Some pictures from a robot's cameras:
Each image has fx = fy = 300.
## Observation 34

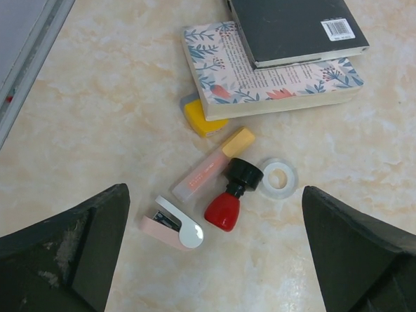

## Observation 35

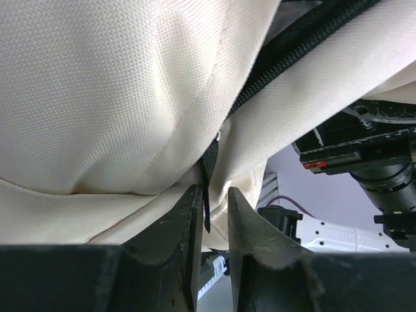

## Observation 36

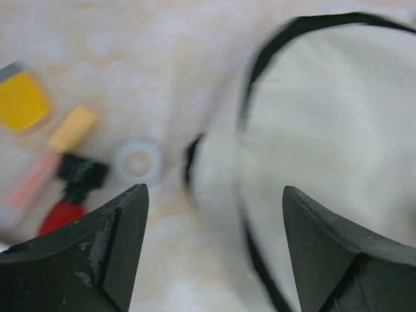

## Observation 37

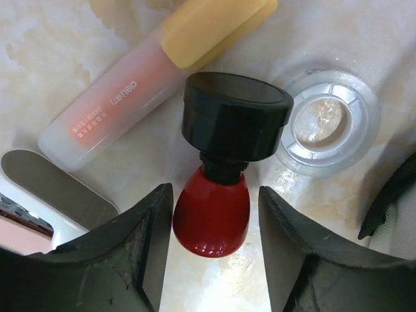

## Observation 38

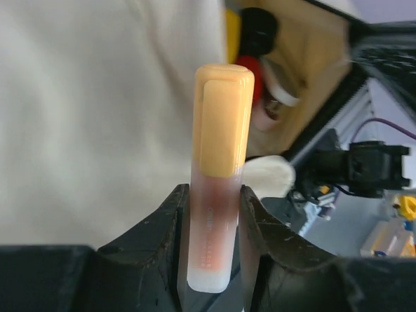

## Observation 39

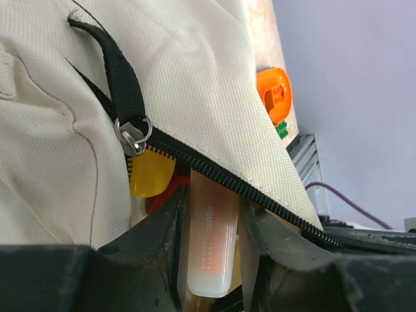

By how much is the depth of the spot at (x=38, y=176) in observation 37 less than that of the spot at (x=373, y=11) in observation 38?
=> 50 cm
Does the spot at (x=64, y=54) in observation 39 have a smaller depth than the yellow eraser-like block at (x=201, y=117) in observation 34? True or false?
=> true
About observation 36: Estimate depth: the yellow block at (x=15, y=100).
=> 25 cm
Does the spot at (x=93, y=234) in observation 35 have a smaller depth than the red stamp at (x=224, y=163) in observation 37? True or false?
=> false
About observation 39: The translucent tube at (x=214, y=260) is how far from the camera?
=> 13 cm
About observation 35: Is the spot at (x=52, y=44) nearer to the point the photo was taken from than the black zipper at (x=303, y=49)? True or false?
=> true
